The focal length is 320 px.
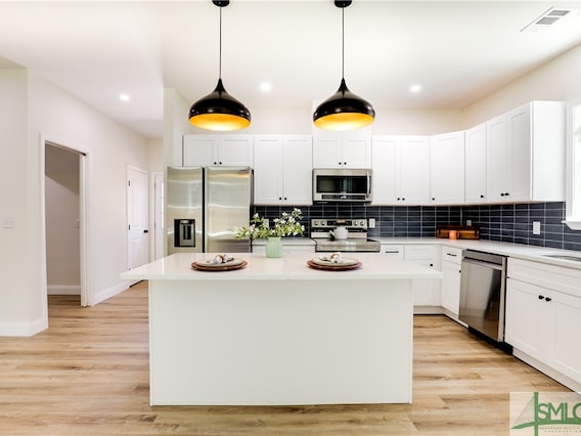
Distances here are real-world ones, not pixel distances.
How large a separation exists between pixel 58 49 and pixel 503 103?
465 centimetres

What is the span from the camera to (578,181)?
2.85m

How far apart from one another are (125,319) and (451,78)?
4608 mm

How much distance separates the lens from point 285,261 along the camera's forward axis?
227cm

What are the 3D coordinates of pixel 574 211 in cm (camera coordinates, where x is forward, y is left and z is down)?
(287, -255, -6)

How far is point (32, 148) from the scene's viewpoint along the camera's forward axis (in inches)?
127

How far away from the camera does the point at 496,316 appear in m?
2.86

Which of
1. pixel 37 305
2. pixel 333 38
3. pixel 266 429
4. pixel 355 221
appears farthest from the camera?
pixel 355 221

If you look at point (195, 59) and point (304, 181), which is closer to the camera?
point (195, 59)

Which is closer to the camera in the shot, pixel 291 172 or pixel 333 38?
pixel 333 38

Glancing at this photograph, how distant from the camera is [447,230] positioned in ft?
14.0

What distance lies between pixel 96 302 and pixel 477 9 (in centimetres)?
524

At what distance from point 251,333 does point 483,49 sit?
3.12 m

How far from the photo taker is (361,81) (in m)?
3.55

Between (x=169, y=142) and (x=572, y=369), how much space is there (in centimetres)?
428

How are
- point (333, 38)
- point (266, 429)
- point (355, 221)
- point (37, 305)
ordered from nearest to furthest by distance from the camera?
point (266, 429)
point (333, 38)
point (37, 305)
point (355, 221)

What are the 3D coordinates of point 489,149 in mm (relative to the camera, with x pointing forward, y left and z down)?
(3445, -2153, -737)

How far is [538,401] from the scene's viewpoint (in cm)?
214

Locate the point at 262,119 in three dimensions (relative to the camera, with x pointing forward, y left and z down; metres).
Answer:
(4.43, 0.40, -1.39)

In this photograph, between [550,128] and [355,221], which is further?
[355,221]

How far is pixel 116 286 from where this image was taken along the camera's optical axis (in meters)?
4.87

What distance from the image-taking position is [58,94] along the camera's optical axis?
365cm

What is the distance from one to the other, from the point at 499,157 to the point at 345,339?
8.61 ft
